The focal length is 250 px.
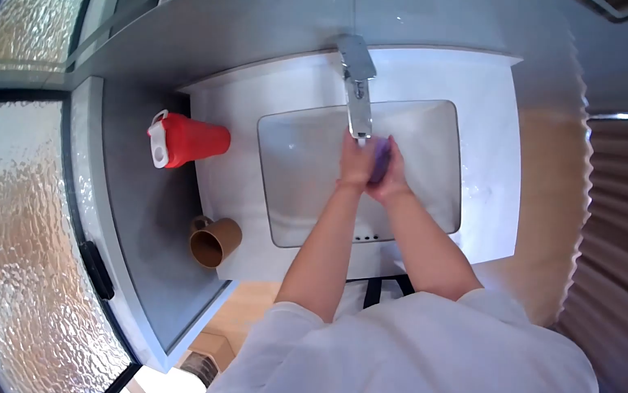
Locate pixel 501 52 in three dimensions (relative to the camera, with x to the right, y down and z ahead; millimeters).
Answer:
(403, -317, 362)

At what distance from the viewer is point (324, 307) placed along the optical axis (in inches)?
15.36

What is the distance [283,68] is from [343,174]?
0.880 feet

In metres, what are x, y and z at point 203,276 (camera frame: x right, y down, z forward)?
(-0.323, 0.231, 0.653)

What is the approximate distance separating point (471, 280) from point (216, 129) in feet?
1.822

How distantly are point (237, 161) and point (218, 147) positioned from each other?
5.8 cm

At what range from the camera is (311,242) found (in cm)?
41.9

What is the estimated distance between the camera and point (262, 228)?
58.6cm

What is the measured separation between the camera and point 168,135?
34.9 cm

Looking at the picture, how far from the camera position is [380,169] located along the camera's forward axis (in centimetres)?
49.1

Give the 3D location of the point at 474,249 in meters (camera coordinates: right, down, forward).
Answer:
(0.382, 0.130, 0.500)

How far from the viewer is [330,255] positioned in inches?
16.38

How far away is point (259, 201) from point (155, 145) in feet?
0.878

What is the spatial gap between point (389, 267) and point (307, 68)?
476mm

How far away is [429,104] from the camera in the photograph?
49.0 centimetres

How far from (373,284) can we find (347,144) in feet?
1.011

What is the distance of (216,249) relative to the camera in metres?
0.484

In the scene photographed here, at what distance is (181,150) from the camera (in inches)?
15.05
